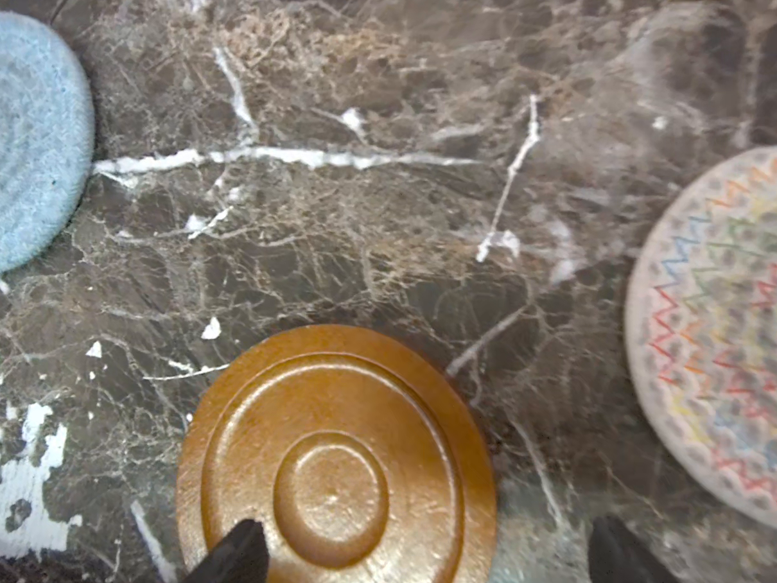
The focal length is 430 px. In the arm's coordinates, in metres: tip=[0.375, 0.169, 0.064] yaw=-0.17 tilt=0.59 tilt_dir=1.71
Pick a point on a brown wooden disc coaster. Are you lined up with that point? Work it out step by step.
Brown wooden disc coaster: pixel (339, 496)
Spot straight below the gripper: (446, 480)
Error right in the image: about -0.038 m
Error up in the image: about -0.009 m
Image right, in the arm's axes = (cos(yaw), sin(yaw)) = (cos(-0.17), sin(-0.17)) = (0.986, -0.169)
Image up, in the arm's axes = (-sin(yaw), cos(yaw)) = (0.169, 0.986)
Move = error right * image right + error up * image up = -0.038 * (0.986, -0.169) + (-0.009) * (0.169, 0.986) = (-0.039, -0.002) m
New position = tip + move = (0.375, 0.169) + (-0.039, -0.002) = (0.336, 0.167) m
Length of the move = sqrt((-0.039)^2 + (-0.002)^2) = 0.039 m
Lined up (within 0.02 m)? 0.039 >= 0.02, so no
